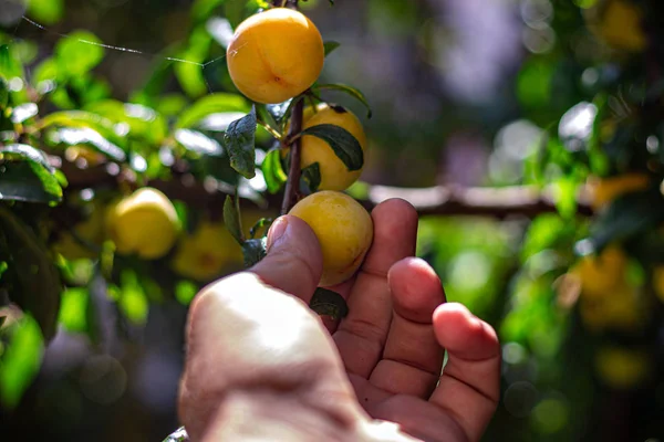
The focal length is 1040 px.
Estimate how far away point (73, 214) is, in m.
0.582
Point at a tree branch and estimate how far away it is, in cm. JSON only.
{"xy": [416, 197], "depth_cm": 67.3}
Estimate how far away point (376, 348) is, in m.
0.443
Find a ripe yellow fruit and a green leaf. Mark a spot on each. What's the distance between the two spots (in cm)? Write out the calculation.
Ripe yellow fruit: at (276, 55), depth ≈ 41.8 cm
Green leaf: at (83, 123), depth ≈ 53.0 cm
Offset in the image plane ≈ 10.6 cm
Depth offset = 53.0 - 41.8 = 11.2 cm
Distance = √(offset in the image plane² + depth offset²) = √(10.6² + 11.2²) = 15.4 cm
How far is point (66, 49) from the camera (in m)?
0.552
